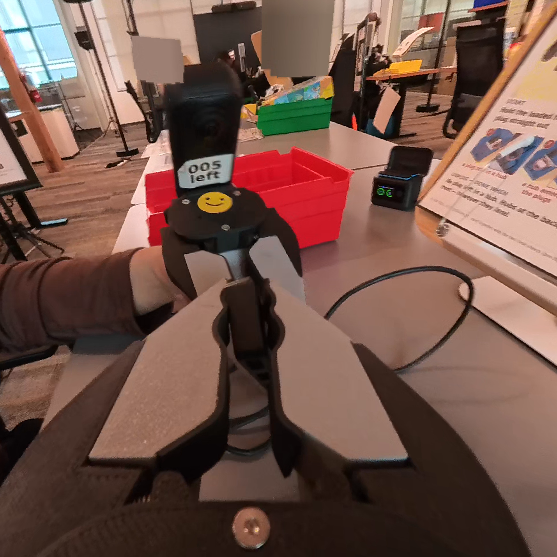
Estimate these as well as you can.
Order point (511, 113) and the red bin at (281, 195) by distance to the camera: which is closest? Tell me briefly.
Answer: Point (511, 113), it seems.
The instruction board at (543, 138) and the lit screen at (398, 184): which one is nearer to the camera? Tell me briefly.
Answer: The instruction board is closer to the camera.
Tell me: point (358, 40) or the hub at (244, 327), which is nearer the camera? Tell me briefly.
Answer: Going with the hub at (244, 327).
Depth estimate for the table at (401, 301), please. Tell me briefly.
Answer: About 15.0 inches from the camera.
